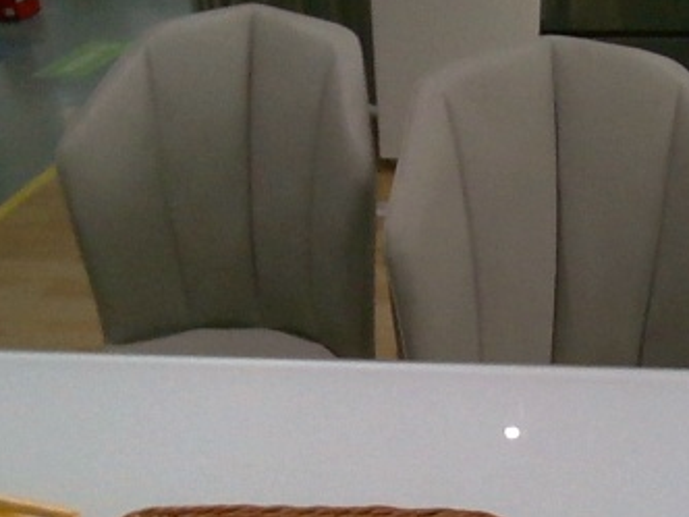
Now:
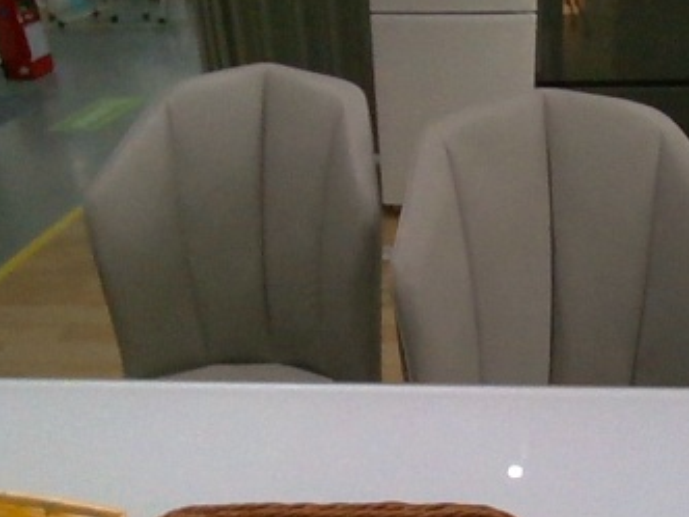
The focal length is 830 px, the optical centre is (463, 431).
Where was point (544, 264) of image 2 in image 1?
[550, 229]
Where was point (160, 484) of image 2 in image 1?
[126, 473]
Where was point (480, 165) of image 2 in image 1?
[482, 119]
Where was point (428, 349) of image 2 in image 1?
[423, 319]
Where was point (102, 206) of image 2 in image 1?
[76, 160]
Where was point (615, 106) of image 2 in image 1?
[629, 57]
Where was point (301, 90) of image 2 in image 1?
[290, 34]
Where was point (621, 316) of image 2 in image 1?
[631, 285]
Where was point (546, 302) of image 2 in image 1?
[551, 269]
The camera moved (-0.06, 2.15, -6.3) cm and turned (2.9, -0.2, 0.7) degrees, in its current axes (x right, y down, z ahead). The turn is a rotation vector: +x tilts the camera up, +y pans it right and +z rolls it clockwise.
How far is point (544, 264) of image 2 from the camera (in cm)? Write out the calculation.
In image 1: (550, 229)
Lens distortion: small
With the camera's turn undone = (550, 229) rotated by (-2.9, 0.2, -0.7) degrees = (550, 272)
Disparity in y = 272 − 264 = 8 px, too small to triangulate
Depth by eye ≈ 104.8 cm
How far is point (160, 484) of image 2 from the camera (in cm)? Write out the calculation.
In image 1: (126, 473)
Lens distortion: small
With the camera's turn undone = (126, 473) rotated by (-2.9, 0.2, -0.7) degrees = (129, 519)
Disparity in y = 519 − 484 = 35 px
Pixels from centre = 519 − 431 = 88 px
Depth = (focal length × move down − pixels from centre × move ahead) / disparity = (830 × 2.15 − 88 × (-6.3)) / 35 = (1784.5 − (-554.4)) / 35 = 2338.9 / 35 = 66.8 cm
